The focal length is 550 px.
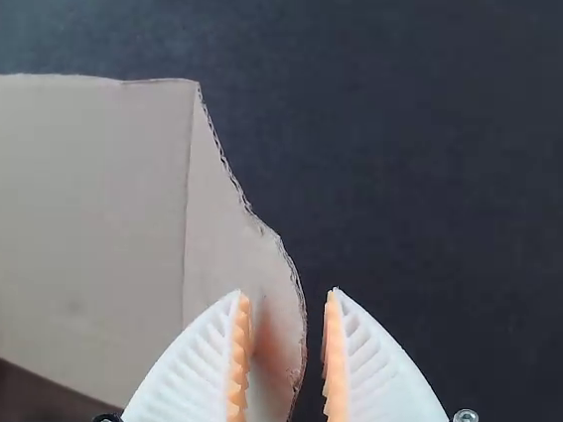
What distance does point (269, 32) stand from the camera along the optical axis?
43.7cm

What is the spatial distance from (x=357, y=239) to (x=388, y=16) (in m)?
0.214

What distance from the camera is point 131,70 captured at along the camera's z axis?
43.9 cm

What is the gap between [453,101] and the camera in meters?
0.373

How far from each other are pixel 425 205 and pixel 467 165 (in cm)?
4.4

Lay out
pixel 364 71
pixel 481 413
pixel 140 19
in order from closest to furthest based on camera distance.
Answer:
pixel 481 413 < pixel 364 71 < pixel 140 19

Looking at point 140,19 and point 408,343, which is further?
point 140,19

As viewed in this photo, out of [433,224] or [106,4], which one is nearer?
[433,224]

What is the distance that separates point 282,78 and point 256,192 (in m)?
0.102

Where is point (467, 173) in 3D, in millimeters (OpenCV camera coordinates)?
(121, -25, 340)

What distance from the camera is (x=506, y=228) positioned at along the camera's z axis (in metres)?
0.316

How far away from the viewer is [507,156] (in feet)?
1.123

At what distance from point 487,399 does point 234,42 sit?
33.5 centimetres

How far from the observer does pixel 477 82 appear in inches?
14.94

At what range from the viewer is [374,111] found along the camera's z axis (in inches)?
14.84

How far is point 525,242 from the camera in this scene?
0.309m

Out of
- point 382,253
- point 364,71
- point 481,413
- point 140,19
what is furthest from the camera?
point 140,19

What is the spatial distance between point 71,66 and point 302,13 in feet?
0.707

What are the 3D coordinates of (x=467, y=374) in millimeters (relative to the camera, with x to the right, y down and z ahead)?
(102, 90, 274)

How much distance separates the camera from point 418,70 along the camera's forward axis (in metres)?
0.392

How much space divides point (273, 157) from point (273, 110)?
0.042 m

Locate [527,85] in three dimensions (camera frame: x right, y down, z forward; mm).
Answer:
(190, -97, 372)
